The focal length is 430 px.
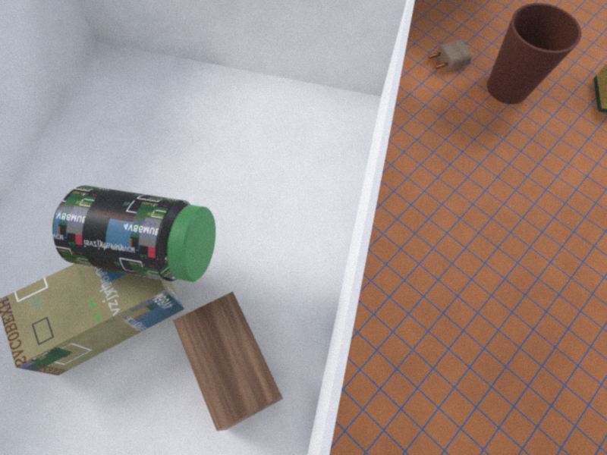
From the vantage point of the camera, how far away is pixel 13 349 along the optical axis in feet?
1.152

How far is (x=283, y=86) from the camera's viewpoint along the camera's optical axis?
557 mm

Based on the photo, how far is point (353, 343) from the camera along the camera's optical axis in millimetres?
428

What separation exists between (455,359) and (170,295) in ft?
0.917

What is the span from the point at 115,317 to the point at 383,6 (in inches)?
15.40

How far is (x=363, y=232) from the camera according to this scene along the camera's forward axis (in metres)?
0.292

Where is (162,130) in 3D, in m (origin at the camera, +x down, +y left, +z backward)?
(-0.118, 0.171, -0.525)

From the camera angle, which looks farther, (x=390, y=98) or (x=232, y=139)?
(x=232, y=139)

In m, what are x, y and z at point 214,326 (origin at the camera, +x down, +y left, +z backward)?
(0.087, 0.078, -0.377)

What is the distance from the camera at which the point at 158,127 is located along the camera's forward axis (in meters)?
0.527

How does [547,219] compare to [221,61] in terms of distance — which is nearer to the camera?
[547,219]

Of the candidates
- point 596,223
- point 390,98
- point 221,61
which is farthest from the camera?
point 221,61

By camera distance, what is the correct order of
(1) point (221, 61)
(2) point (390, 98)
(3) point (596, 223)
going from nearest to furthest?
(2) point (390, 98), (3) point (596, 223), (1) point (221, 61)

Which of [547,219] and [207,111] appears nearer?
[547,219]

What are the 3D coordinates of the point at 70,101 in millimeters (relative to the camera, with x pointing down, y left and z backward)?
(-159, 292, -542)

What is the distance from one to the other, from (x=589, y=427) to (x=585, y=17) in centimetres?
55.5

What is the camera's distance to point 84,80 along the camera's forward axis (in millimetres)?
556

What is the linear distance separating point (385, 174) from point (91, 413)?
39.0 cm

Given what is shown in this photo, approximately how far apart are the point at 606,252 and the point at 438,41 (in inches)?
13.51

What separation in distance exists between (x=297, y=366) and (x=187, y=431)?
11.4 centimetres

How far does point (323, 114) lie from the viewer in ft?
1.769

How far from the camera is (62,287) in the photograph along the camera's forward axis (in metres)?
0.373

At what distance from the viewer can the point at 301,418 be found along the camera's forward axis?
1.302 ft
